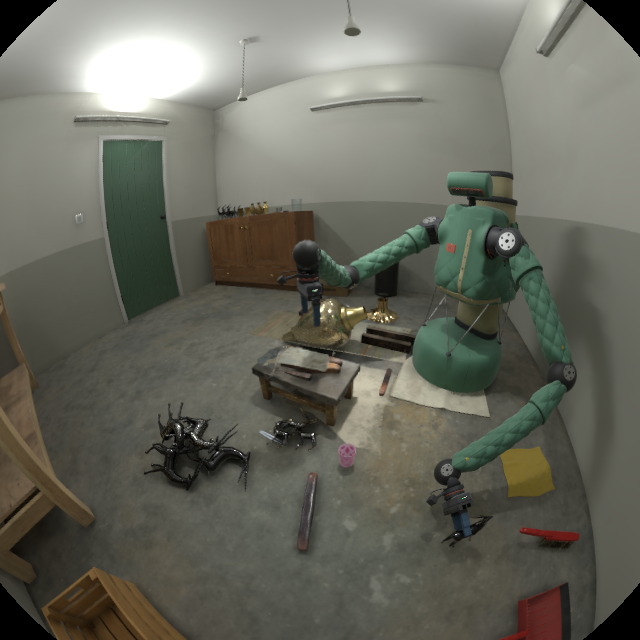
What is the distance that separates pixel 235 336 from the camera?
179.3cm

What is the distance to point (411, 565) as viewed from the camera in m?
0.43

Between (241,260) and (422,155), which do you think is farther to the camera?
(241,260)

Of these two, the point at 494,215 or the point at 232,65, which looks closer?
the point at 494,215

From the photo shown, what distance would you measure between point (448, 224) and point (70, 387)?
102.50 inches

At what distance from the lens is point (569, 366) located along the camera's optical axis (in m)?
0.50

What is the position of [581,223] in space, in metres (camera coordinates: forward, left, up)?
(0.712, -1.368, 0.505)

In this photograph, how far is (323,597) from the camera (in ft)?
1.22

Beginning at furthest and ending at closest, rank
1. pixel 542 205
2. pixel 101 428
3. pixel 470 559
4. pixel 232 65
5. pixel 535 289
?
pixel 232 65 → pixel 542 205 → pixel 101 428 → pixel 535 289 → pixel 470 559

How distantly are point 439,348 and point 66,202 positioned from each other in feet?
10.34

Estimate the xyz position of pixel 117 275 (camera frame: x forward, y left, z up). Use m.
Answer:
(1.970, 2.105, 0.463)

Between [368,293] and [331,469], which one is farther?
[368,293]

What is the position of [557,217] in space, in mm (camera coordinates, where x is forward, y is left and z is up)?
(962, -1490, 643)

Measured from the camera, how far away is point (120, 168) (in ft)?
5.44

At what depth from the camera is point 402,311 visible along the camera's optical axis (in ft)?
6.86

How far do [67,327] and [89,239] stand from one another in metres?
0.86

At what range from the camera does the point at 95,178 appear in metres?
1.44

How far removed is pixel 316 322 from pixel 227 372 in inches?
33.82

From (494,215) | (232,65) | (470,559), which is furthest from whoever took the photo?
(232,65)

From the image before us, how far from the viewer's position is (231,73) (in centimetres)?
161.7

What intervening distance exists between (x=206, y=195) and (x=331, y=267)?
2.96 m

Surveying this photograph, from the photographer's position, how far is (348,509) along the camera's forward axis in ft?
2.12

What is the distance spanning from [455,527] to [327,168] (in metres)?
2.96
